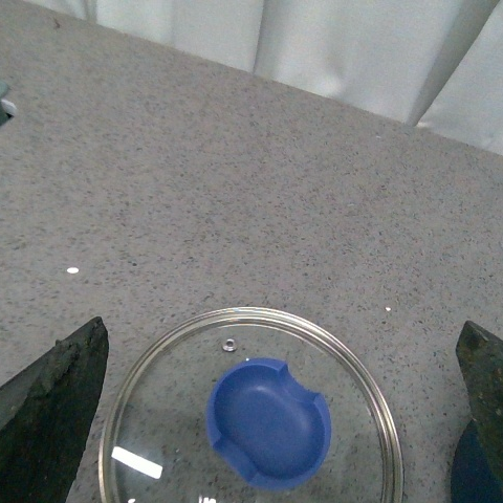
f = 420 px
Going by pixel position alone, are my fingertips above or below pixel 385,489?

Above.

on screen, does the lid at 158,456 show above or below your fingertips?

Below.

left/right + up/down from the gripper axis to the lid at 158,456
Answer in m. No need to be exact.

Left: 0.05 m / down: 0.14 m.

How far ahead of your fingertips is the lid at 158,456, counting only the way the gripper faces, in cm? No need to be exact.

Approx. 6 cm.

